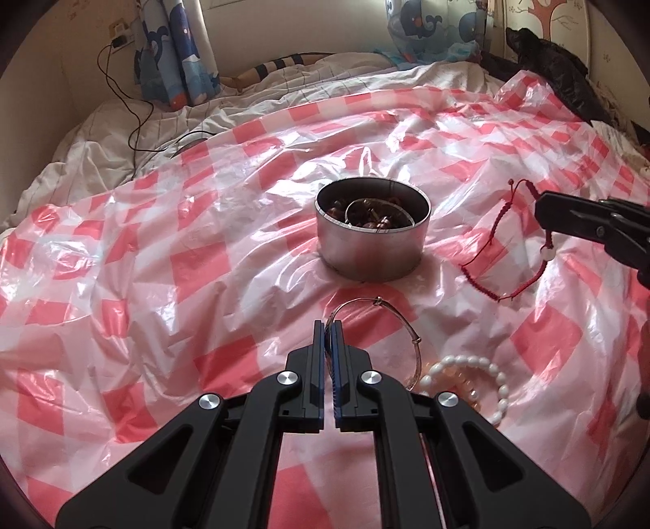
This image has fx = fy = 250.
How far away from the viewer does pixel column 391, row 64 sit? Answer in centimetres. 69.2
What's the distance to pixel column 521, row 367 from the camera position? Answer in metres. 0.128
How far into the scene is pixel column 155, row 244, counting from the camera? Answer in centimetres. 22.7
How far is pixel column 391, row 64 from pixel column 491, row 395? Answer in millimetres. 1028
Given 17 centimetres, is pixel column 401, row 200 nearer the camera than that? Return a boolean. False
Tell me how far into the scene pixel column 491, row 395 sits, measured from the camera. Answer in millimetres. 124
